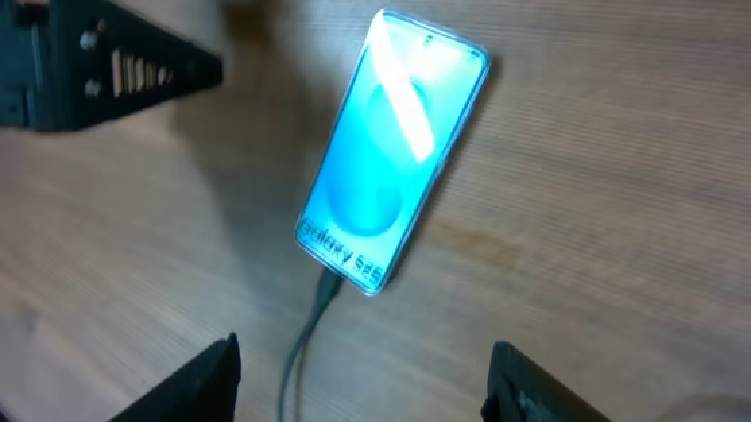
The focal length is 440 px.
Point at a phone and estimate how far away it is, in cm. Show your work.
Location: (417, 80)
Endpoints: (331, 269), (438, 27)
Apparent size = sqrt((438 - 331)^2 + (269 - 27)^2) = 265 px
True size ≈ 14.9 cm
Depth = focal length * true size / apparent size = 440 * 14.9 / 265 = 24.7 cm
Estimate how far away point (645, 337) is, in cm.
19.7
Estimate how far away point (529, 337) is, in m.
0.22
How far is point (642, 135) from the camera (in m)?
0.19
